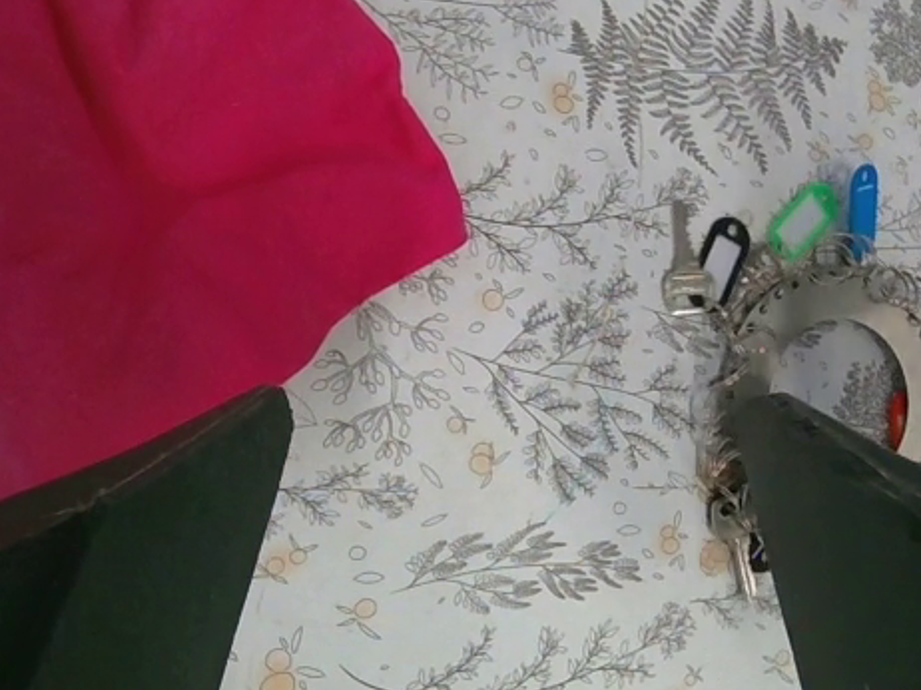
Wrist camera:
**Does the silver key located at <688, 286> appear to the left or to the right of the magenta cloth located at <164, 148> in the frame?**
right

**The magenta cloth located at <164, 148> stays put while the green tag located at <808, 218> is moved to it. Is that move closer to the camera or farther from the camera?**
closer

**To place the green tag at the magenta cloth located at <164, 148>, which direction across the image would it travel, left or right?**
left

